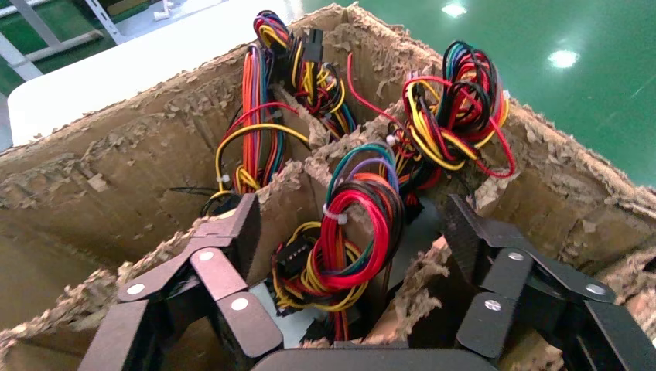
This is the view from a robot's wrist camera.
Give the depth of the spot at x=505, y=246 relative to the camera.

4.4 inches

What is the distance between the camera and the spot at x=164, y=256?

7.2 inches

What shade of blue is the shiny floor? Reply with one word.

Green

What's the depth to the power supply at x=352, y=232?

7.4 inches

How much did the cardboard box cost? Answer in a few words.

Can't tell from the photo.

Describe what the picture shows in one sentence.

A black two-fingered gripper reaches into a worn, divided cardboard box holding bundles of colourful cables, with a white surface and a shiny floor behind it.

